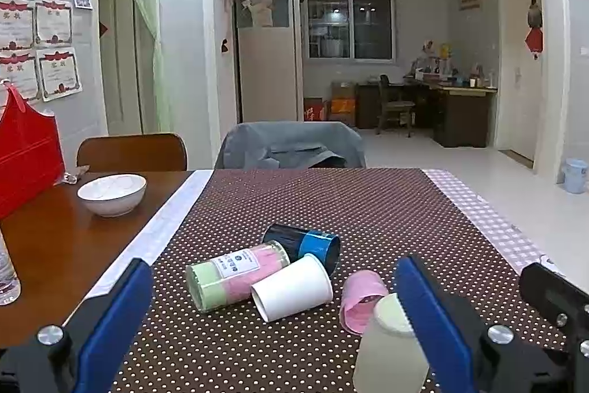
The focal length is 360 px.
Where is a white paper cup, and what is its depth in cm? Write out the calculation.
Position in the image: (299, 286)
Edge pixels: (282, 269), (301, 311)
Size in the image = sqrt((301 - 282)^2 + (311 - 269)^2) = 46 px
Real size: about 5.8 cm
Depth = focal length * real size / size in the image = 360 * 5.8 / 46 = 45.4 cm
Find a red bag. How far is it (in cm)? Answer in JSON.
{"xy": [20, 158], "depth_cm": 79.1}
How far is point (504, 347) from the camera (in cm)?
6.3
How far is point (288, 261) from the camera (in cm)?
47.2
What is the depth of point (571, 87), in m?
2.304
